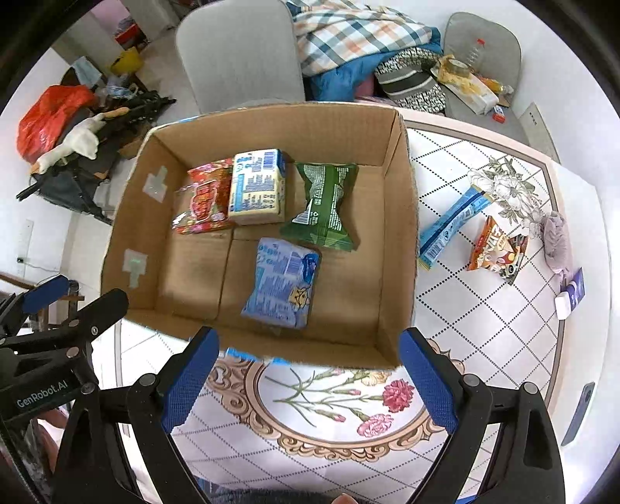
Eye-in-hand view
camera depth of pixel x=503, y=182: 27.7 cm.
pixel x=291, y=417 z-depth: 26.4 cm.
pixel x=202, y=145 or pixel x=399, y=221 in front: Pixel x=399, y=221.
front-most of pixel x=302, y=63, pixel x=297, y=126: Pixel x=297, y=126.
